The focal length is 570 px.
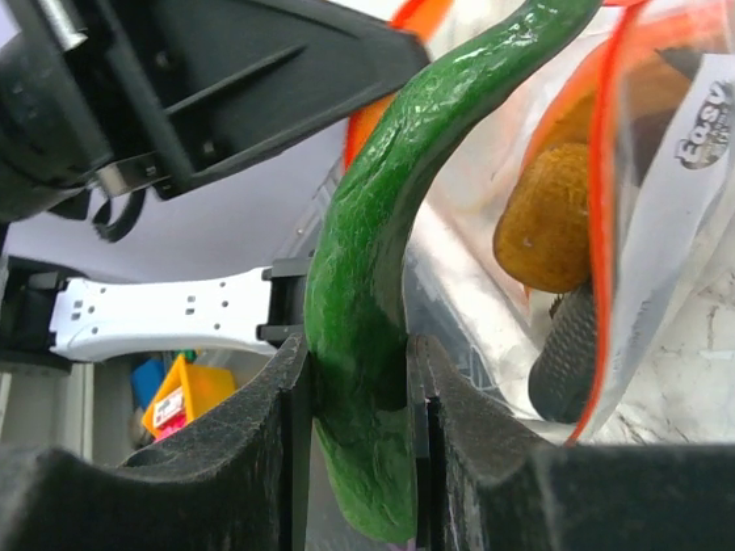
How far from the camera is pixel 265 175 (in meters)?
0.704

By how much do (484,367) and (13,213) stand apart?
13.08 inches

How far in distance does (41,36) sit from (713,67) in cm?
17.9

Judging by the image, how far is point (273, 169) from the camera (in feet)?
2.303

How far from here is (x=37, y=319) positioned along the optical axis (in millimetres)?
480

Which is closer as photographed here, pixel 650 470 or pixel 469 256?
pixel 650 470

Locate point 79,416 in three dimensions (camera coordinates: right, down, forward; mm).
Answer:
(-1126, 553, 2266)

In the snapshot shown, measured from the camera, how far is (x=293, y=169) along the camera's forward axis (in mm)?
711

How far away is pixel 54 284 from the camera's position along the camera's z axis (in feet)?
1.607

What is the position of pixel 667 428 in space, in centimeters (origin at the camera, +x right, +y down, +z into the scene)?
(17.7, 9.0, 32.7)

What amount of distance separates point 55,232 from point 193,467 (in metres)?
0.660

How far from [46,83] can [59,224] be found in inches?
19.71

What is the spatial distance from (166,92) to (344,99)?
5.4 cm

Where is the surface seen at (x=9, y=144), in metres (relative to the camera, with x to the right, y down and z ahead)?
(-0.129, -0.047, 0.210)

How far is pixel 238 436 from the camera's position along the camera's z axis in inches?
3.21

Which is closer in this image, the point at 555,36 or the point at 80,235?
the point at 555,36

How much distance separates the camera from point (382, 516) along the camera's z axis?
0.131m

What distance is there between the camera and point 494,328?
45.2cm

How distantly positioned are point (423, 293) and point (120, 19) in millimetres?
395

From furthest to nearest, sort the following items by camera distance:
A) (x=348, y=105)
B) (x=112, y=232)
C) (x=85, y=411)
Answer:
(x=85, y=411) → (x=112, y=232) → (x=348, y=105)

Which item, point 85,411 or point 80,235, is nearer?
point 80,235

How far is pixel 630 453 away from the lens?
3.3 centimetres

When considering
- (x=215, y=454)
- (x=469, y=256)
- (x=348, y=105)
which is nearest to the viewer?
(x=215, y=454)
